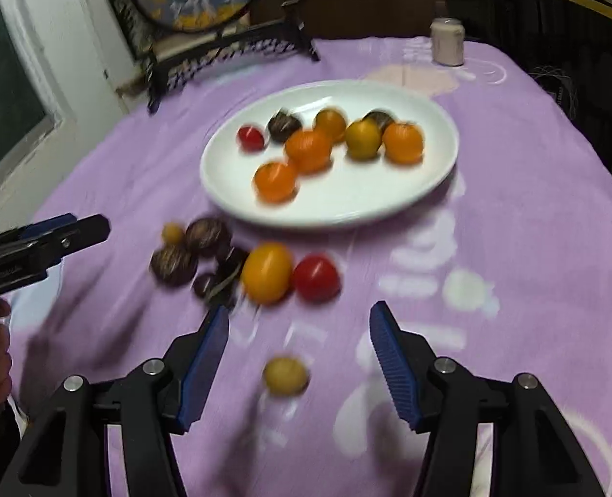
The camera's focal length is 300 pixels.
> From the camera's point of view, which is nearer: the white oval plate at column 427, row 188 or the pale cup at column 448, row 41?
The closer one is the white oval plate.
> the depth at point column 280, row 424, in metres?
Looks like 0.151 metres.
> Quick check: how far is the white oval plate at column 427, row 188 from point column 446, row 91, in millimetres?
264 millimetres
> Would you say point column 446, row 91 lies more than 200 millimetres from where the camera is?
yes
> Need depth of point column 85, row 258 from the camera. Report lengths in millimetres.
266 millimetres, roughly.
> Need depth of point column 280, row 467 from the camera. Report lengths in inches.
Approximately 5.2 inches.
